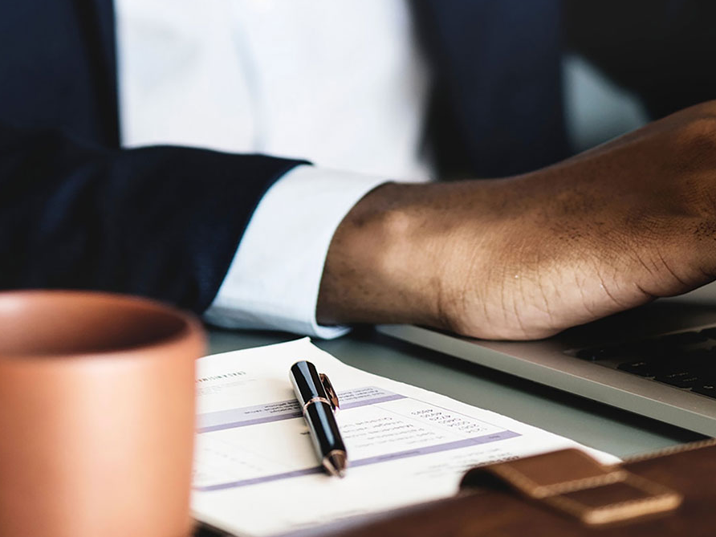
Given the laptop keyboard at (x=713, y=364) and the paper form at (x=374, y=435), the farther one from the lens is the laptop keyboard.
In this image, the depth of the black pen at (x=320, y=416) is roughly 0.715 meters.
